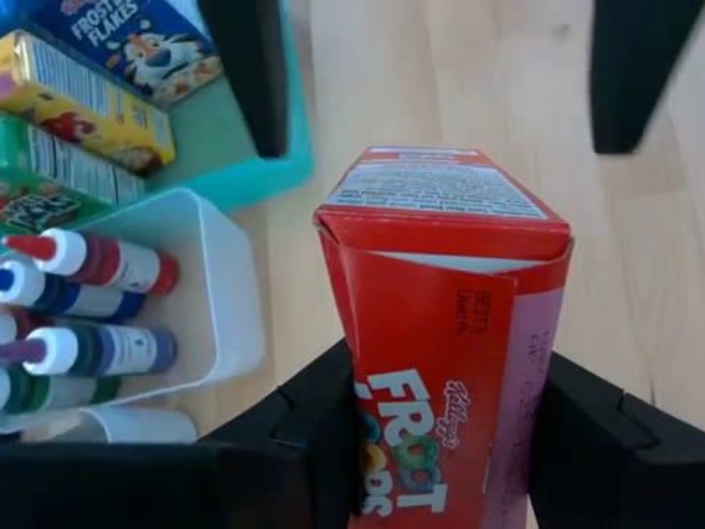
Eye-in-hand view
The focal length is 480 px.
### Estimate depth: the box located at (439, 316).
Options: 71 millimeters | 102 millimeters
71 millimeters

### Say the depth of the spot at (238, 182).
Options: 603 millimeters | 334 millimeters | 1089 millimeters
334 millimeters

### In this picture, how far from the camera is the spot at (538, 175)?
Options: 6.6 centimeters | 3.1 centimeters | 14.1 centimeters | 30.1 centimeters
30.1 centimeters

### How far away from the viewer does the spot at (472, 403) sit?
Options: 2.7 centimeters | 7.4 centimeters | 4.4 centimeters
7.4 centimeters

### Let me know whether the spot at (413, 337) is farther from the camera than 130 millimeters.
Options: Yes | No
No

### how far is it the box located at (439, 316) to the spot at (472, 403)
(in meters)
0.016 meters.

